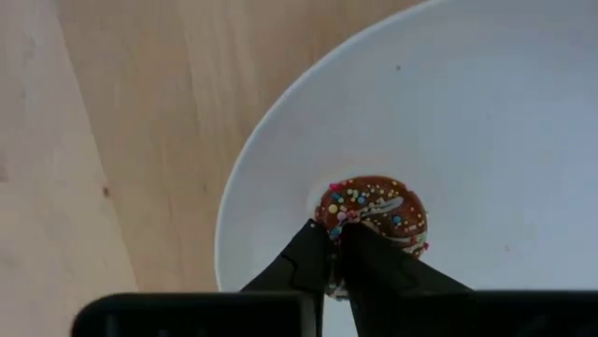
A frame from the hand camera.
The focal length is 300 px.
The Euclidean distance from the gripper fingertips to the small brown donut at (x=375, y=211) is 2 cm.
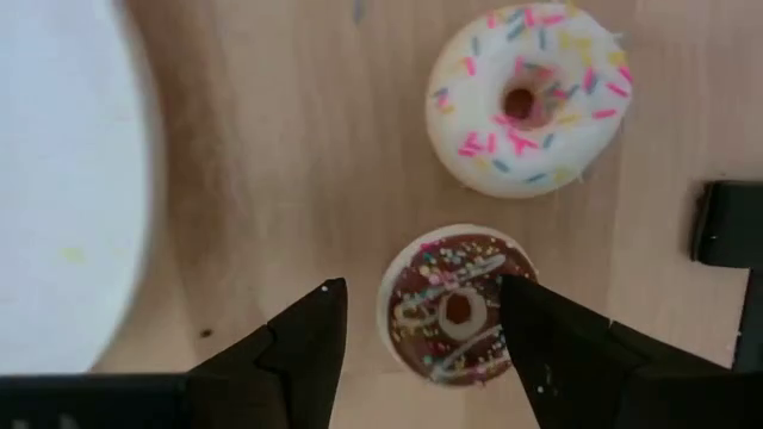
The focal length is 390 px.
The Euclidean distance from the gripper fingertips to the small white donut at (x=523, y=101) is 6 cm.
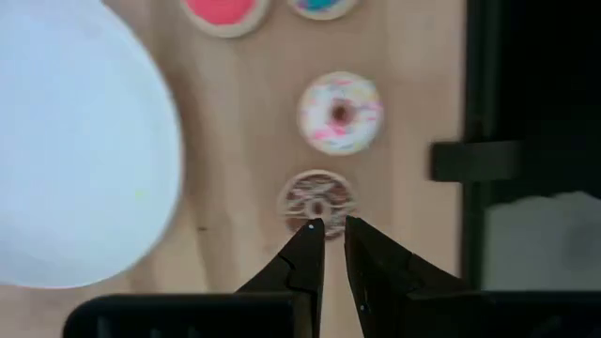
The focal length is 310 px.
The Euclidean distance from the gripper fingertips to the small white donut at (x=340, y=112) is 10 cm.
